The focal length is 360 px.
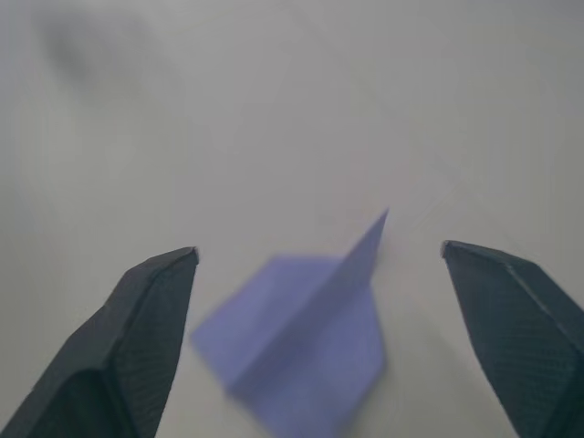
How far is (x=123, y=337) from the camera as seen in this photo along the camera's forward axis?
0.197 ft

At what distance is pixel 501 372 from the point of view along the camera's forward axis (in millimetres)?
76

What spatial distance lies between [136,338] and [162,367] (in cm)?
1.5

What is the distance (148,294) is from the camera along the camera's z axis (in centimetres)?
6.9

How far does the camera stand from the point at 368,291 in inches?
8.85

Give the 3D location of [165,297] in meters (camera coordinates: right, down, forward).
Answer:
(-0.028, 0.017, 0.077)

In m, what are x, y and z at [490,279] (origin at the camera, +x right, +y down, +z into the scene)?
(0.045, 0.014, 0.080)

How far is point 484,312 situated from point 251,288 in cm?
17.0

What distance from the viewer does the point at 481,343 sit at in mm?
85

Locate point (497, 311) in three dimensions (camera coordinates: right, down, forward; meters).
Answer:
(0.045, 0.021, 0.077)

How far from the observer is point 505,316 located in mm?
74

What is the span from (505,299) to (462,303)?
22 mm

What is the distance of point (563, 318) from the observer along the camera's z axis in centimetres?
6.1

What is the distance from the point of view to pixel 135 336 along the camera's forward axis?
0.063 m

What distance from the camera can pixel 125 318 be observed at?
63mm

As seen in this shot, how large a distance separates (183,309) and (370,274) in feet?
0.527

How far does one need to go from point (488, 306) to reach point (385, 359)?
12.7 centimetres

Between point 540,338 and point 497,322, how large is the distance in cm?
1.3
